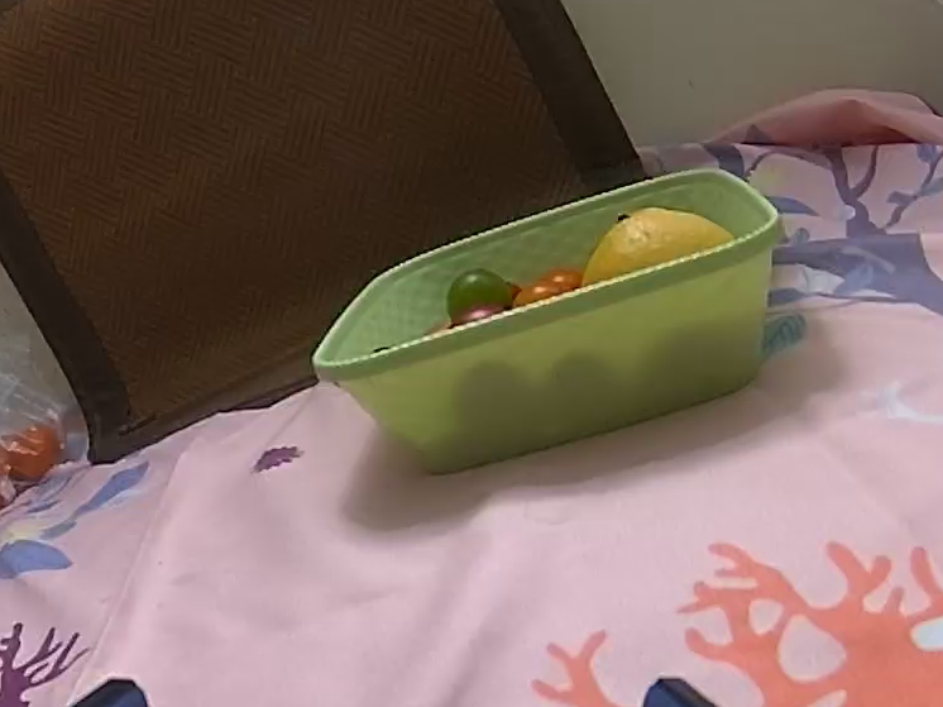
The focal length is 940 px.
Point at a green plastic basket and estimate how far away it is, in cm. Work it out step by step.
Pixel: (574, 381)
Opposite edges: (343, 392), (775, 260)
Apparent size = √((775 - 343)² + (392 - 260)²) = 452 px
Actual size ≈ 15.1 cm
Distance = focal length · actual size / apparent size = 940 · 15.1 / 452 = 31.4 cm
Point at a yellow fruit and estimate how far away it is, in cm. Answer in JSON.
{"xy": [650, 243], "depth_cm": 29.8}
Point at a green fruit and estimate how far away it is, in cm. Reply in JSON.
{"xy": [479, 287], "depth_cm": 39.8}
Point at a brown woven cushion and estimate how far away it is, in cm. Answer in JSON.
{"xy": [259, 103], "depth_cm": 51.9}
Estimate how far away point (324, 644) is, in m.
0.262
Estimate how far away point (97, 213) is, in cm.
55.3
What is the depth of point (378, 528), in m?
0.315
